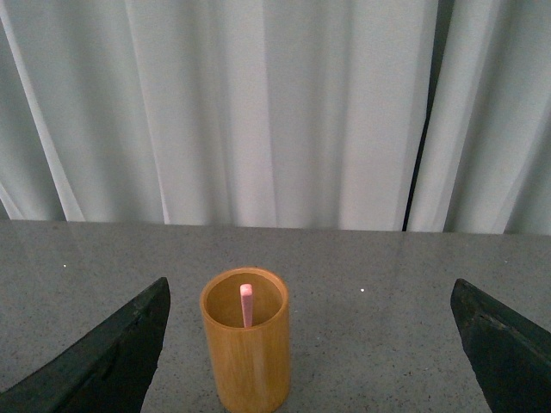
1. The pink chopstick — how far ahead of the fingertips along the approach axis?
About 3.1 inches.
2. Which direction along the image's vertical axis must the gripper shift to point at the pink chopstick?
Head down to aim at the pink chopstick.
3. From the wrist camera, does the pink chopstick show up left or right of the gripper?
Going by the photo, left.
